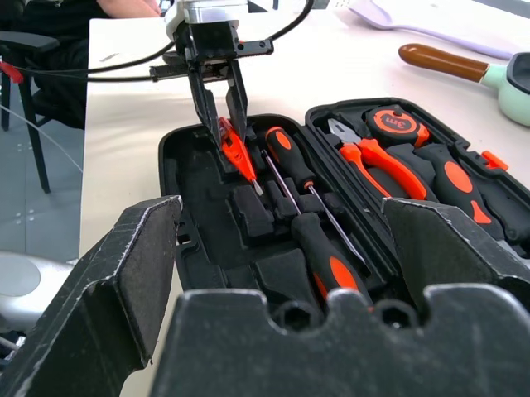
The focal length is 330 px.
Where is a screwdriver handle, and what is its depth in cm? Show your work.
Position in the image: (284, 149)
Edge pixels: (279, 164), (299, 150)
Size in the image = √((299 − 279)² + (164 − 150)²) = 24 px
Actual size ≈ 2.2 cm
Depth = focal length × actual size ÷ size in the image = 330 × 2.2 ÷ 24 = 30.3 cm
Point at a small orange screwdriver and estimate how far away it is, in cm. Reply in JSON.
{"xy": [234, 149], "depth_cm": 29.0}
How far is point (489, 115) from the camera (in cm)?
42.9
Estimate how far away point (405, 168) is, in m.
0.29
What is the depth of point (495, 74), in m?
0.45
